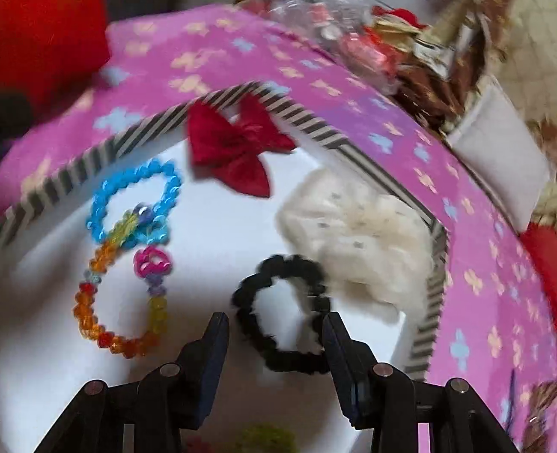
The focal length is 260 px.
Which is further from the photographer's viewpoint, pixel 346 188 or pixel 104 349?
pixel 346 188

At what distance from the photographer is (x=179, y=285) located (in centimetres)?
13.2

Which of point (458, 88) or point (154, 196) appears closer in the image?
point (154, 196)

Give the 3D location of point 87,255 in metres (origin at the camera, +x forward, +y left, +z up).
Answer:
(0.118, 0.106, -0.013)

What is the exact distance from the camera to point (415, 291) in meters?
0.149

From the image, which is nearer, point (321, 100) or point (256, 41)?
point (321, 100)

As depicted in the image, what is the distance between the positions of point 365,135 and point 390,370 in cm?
31.0

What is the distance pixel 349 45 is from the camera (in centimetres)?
56.3

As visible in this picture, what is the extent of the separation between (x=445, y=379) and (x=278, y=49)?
54.0 cm

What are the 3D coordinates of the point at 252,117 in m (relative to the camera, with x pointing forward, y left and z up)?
(0.207, 0.021, 0.091)

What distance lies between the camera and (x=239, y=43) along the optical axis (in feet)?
1.148

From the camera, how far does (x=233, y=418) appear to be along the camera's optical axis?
103 millimetres

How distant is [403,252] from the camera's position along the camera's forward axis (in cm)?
16.5

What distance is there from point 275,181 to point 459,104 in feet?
2.375

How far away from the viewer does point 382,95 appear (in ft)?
1.598

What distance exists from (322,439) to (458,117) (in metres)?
0.830

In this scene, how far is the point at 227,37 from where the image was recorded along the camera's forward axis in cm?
34.5

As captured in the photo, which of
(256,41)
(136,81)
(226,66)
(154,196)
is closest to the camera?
(154,196)

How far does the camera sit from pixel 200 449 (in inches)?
3.33

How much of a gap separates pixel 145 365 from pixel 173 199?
0.322 ft

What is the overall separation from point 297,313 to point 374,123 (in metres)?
0.326

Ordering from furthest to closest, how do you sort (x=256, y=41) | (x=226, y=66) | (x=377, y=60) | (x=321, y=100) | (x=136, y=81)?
(x=377, y=60), (x=256, y=41), (x=321, y=100), (x=226, y=66), (x=136, y=81)

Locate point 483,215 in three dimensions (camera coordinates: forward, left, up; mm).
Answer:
(379, -375, 31)
